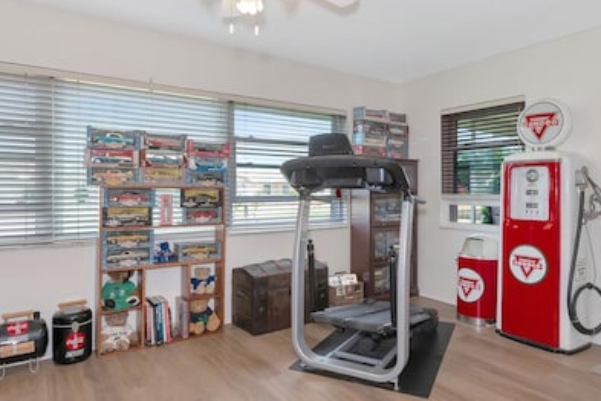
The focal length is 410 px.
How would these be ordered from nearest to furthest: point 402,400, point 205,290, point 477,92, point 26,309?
point 402,400
point 26,309
point 205,290
point 477,92

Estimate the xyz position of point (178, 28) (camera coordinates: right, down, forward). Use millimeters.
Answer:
(-1047, -1468, 3556)

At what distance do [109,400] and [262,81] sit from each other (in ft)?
10.0

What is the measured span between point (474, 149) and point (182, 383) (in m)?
3.65

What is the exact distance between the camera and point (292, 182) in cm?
286

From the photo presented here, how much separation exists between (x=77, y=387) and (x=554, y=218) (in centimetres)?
367

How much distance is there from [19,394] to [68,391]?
288 mm

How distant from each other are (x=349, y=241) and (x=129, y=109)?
2691mm

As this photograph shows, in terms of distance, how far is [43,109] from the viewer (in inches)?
126

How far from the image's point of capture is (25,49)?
3087mm

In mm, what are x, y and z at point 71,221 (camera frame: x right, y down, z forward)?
(-1844, 170, 3299)

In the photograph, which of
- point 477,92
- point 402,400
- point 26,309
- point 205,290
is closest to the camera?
point 402,400

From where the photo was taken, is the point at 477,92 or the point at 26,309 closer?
the point at 26,309

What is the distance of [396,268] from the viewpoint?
2.90 meters

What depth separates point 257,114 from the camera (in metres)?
4.24

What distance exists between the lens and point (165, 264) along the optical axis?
3396 mm

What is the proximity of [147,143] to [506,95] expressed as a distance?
3.42 metres

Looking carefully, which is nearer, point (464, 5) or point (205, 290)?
point (464, 5)

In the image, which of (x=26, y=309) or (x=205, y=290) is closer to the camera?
(x=26, y=309)

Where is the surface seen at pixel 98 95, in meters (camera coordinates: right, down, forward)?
(-1.67, -0.86, 3.42)

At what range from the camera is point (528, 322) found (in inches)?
132

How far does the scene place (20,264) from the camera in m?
3.05

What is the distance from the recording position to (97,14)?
129 inches
